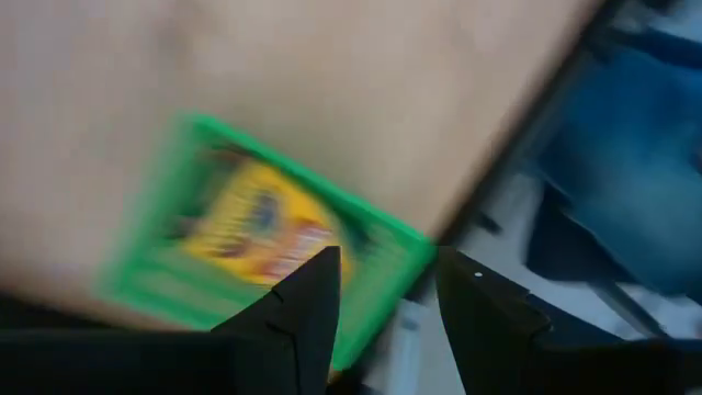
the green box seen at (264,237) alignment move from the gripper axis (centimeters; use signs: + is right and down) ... -7.1, 5.0
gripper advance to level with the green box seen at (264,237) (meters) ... 0.121
